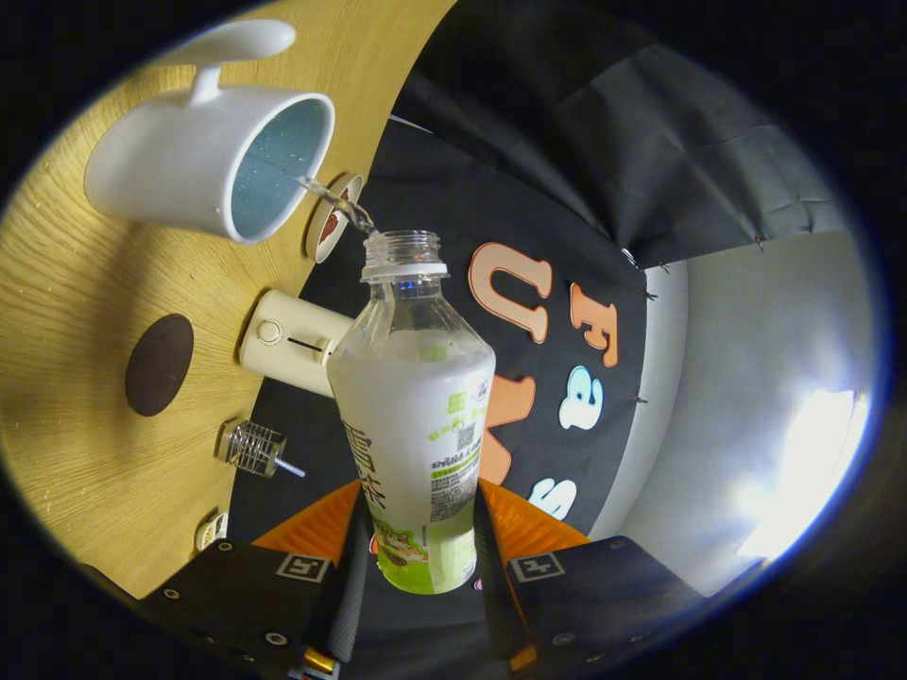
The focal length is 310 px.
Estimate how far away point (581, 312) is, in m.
0.818
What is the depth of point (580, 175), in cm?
71.5
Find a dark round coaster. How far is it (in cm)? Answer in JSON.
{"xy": [162, 355], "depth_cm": 17.6}
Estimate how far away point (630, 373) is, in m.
0.926
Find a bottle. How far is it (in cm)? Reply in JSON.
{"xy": [413, 360], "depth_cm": 8.3}
